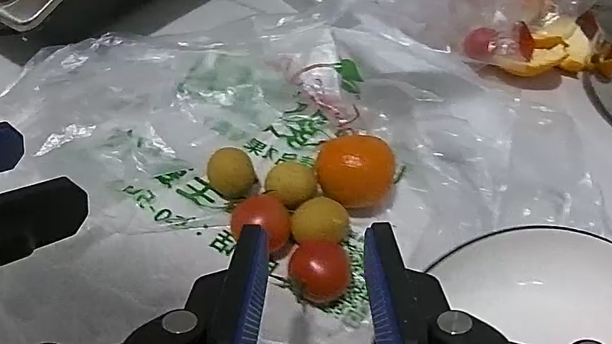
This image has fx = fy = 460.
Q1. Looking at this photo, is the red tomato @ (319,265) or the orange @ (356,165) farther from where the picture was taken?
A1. The orange lies farther out.

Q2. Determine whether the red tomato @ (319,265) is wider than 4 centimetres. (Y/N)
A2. N

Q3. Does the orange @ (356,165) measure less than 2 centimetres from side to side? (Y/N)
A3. N

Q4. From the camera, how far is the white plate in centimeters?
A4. I'd say 18.1 centimetres.

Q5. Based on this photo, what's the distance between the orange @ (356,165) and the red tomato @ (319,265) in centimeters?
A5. About 5.7 centimetres.

